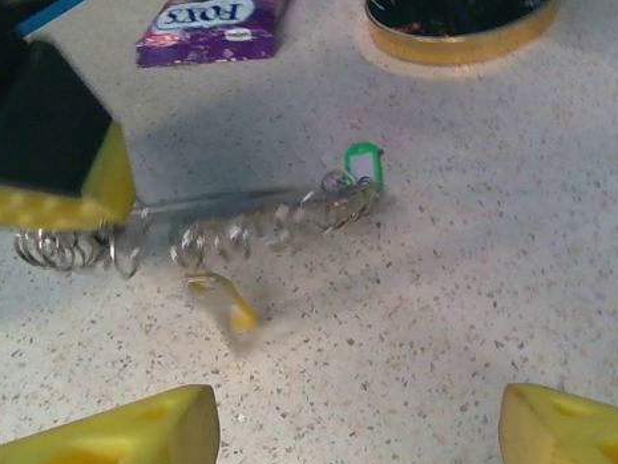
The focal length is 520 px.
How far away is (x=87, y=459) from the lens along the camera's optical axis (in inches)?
3.00

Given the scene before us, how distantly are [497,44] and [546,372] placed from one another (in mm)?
242

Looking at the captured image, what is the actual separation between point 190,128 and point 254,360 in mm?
214

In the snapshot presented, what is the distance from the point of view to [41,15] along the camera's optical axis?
0.663 m

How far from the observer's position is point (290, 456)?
233mm

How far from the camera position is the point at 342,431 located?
0.767 feet

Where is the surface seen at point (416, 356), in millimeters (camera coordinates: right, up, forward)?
(51, -59, 245)

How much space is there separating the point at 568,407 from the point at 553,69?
0.327 metres

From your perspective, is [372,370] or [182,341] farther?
[182,341]

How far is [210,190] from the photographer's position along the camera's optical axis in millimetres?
358

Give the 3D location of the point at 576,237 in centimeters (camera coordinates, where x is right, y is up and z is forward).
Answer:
(13.9, -0.3, 26.0)

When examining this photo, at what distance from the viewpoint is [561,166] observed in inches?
11.45

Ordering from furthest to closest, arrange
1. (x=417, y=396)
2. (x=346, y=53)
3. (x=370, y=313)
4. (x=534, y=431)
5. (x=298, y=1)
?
(x=298, y=1) > (x=346, y=53) > (x=370, y=313) > (x=417, y=396) > (x=534, y=431)

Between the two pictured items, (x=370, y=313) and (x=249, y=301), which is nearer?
(x=370, y=313)

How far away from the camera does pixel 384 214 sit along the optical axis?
30.5cm

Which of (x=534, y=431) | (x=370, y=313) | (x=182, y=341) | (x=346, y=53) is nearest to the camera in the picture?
(x=534, y=431)

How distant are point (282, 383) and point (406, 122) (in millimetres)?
192

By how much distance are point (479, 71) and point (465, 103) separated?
0.037 metres

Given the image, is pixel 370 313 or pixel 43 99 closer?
pixel 43 99

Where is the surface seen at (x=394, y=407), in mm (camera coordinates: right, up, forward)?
(38, -79, 233)

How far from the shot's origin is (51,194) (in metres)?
0.174

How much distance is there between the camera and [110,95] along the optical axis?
47.6 centimetres

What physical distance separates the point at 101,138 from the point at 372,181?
0.556ft
